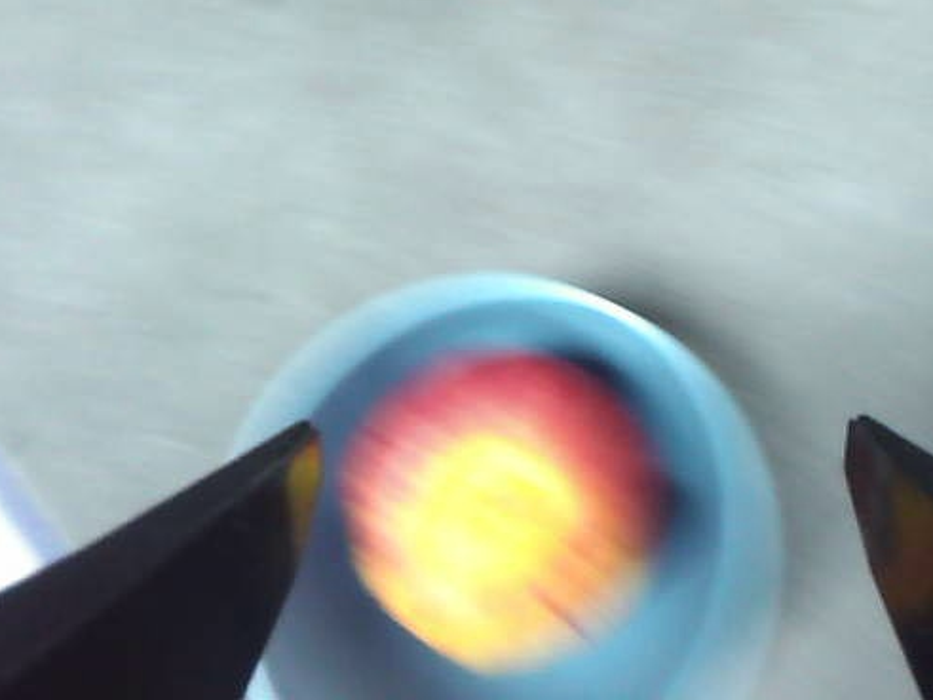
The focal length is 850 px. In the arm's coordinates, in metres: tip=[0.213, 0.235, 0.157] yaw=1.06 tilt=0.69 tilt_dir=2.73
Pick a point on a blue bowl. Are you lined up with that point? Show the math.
Blue bowl: at (692, 638)
Where the gripper would land if it went straight down: (611, 474)
Error right in the image ≈ 0.019 m
Error up in the image ≈ -0.038 m
Image right, in the arm's axes = (cos(yaw), sin(yaw)) = (cos(1.06), sin(1.06)) = (0.489, 0.872)
Image up, in the arm's axes = (-sin(yaw), cos(yaw)) = (-0.872, 0.489)
Move = error right · image right + error up · image up = 0.019 · (0.489, 0.872) + (-0.038) · (-0.872, 0.489) = (0.042, -0.002) m
Target = tip + move = (0.213, 0.235) + (0.042, -0.002) = (0.255, 0.233) m
Length of the move = √(0.042² + (-0.002)²) = 0.042 m
Lined up (within 0.02 m)? 0.042 ≥ 0.02, so no
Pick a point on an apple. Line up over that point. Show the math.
Apple: at (502, 482)
Where the gripper would land if it went straight down: (611, 474)
Error right in the image ≈ -0.024 m
Error up in the image ≈ -0.002 m
Image right, in the arm's axes = (cos(yaw), sin(yaw)) = (cos(1.06), sin(1.06)) = (0.489, 0.872)
Image up, in the arm's axes = (-sin(yaw), cos(yaw)) = (-0.872, 0.489)
Move = error right · image right + error up · image up = -0.024 · (0.489, 0.872) + (-0.002) · (-0.872, 0.489) = (-0.010, -0.022) m
Target = tip + move = (0.213, 0.235) + (-0.010, -0.022) = (0.203, 0.213) m
Length of the move = √((-0.010)² + (-0.022)²) = 0.024 m
Lined up before the move (within 0.02 m)? 0.024 ≥ 0.02, so no
